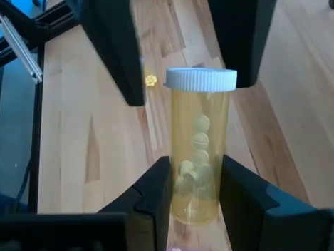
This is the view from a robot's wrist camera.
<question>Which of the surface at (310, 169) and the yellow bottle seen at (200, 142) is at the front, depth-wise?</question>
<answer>yellow bottle seen at (200, 142)</answer>
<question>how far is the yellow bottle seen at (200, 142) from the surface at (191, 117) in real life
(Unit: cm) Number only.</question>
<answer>1.0</answer>
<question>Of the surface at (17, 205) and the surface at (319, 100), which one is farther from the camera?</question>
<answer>surface at (17, 205)</answer>
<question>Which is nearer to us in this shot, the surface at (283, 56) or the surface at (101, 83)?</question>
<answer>surface at (283, 56)</answer>
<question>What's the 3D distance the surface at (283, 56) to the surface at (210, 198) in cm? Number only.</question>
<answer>28.6</answer>
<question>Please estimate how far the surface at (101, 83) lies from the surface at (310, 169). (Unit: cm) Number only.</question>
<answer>35.3</answer>
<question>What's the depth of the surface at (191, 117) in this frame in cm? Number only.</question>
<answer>8.3</answer>
